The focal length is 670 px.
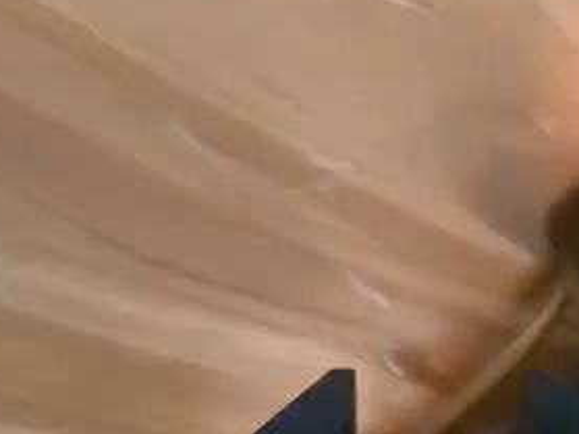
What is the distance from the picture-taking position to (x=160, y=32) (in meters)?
0.089

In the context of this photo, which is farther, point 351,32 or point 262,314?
point 262,314

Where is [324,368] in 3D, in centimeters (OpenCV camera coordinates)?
(0.8, 3.2, 14.2)

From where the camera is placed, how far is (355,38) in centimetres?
9.2

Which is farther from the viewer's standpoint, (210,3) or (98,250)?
(98,250)

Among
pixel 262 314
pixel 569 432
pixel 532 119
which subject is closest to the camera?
pixel 569 432

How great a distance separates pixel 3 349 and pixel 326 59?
7.9 cm

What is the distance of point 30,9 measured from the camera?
0.086 m

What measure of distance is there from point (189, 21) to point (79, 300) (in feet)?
0.179

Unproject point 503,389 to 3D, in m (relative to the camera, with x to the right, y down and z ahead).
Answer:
(0.051, 0.041, 0.153)

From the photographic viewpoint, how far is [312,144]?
103 mm

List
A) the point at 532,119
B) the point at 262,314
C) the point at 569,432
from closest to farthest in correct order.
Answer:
the point at 569,432
the point at 532,119
the point at 262,314

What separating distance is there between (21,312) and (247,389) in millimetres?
48

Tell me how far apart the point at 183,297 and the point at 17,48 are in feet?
0.165

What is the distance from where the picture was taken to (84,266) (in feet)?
0.378

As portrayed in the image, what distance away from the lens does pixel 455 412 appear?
158 mm

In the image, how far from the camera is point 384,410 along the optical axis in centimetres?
15.6

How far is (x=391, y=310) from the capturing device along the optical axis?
0.131 metres

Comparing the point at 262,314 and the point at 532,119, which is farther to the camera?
the point at 262,314

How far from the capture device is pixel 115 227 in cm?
11.0

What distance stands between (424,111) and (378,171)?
12 millimetres

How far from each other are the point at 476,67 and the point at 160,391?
0.295 ft

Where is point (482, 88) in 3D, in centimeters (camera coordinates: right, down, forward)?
(2.9, -1.9, 9.9)
